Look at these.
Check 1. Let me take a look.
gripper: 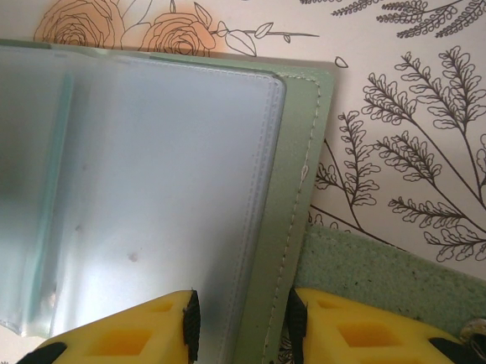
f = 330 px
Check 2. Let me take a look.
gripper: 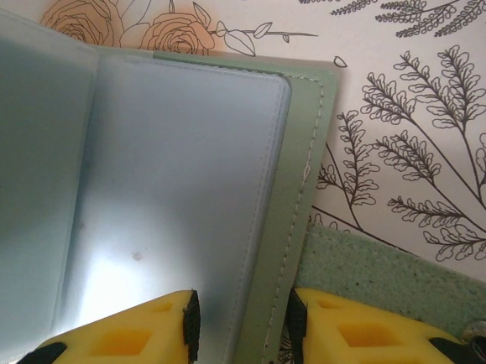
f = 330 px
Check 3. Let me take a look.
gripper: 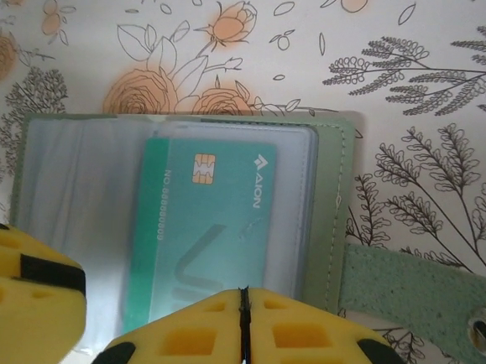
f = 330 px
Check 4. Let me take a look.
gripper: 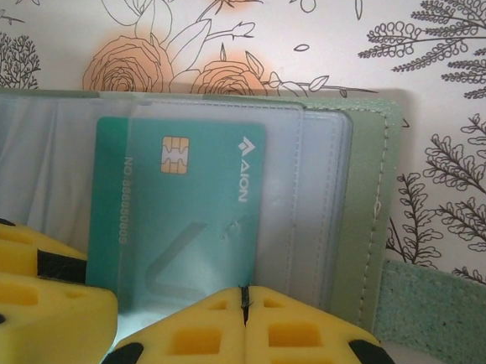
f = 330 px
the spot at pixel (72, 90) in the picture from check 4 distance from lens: 4.8 inches
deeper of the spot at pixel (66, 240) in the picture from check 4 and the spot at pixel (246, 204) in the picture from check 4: the spot at pixel (66, 240) in the picture from check 4
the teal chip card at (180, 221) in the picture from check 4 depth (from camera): 3.9 inches
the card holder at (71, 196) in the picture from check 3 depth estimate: 5.7 inches
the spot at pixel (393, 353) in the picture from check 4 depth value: 3.5 inches
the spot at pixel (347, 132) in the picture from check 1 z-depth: 3.6 inches
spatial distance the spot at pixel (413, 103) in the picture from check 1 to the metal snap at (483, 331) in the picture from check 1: 2.4 inches
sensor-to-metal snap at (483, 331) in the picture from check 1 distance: 3.2 inches
